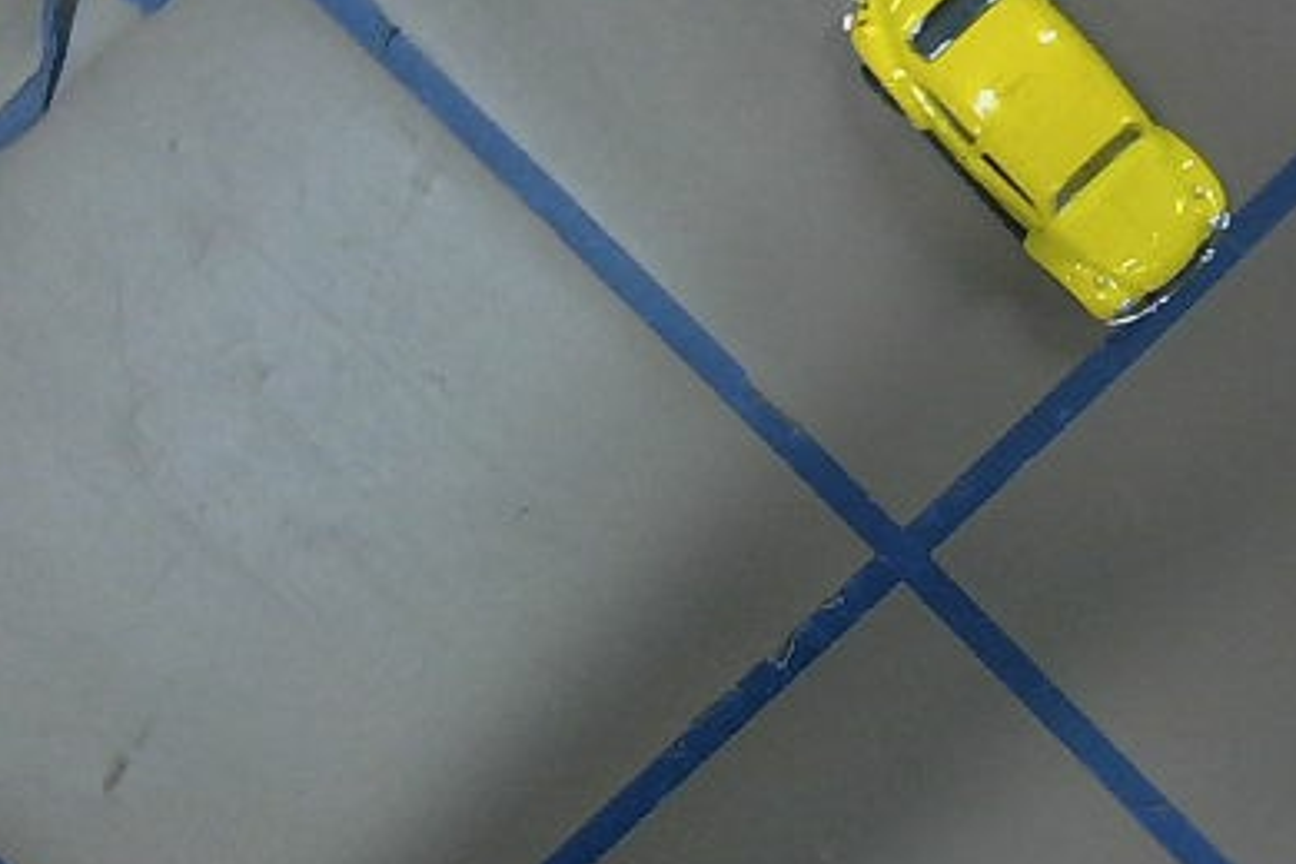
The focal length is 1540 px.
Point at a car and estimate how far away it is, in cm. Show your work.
Location: (1108, 197)
Edges: (967, 178), (1099, 57)
Apparent span = sqrt((1099 - 967)^2 + (178 - 57)^2) = 179 px
Real span ≈ 4.2 cm
Depth = focal length * real span / apparent span = 1540 * 4.2 / 179 = 36.1 cm
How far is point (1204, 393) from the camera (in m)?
0.397
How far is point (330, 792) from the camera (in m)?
0.407
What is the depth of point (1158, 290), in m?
0.379
